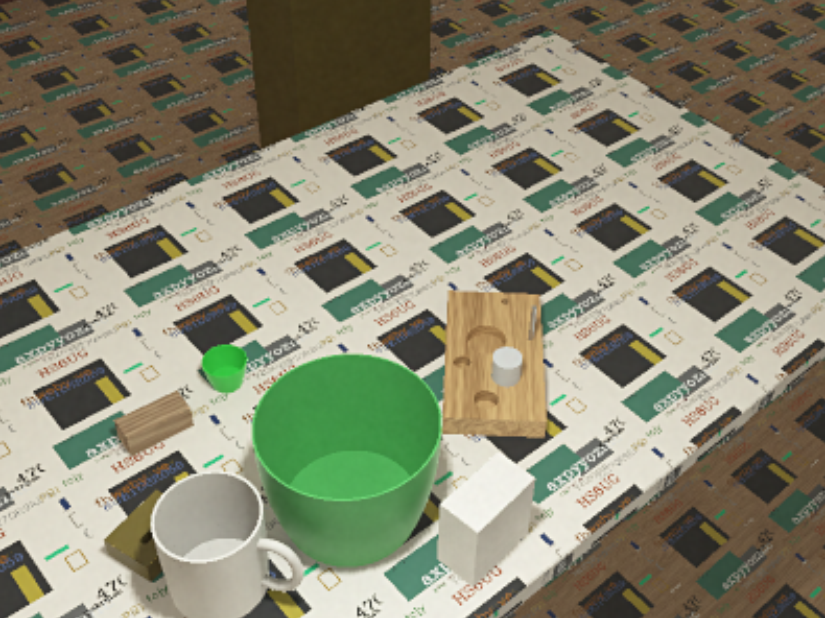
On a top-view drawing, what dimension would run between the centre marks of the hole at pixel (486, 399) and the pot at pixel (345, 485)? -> 18 cm
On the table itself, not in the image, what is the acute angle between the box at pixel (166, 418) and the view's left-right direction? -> 36°
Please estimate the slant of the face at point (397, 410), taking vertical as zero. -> 7°
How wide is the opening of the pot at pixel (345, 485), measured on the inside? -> 17 cm
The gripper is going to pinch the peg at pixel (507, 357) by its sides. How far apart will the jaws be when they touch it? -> 3 cm
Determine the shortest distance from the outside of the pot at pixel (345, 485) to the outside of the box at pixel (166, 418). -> 12 cm
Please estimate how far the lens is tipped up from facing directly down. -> 46°
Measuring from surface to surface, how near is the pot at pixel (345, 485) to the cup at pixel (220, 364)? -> 12 cm
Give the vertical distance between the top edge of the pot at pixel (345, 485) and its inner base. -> 12 cm
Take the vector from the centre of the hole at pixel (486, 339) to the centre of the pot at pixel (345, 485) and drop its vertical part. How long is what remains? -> 25 cm
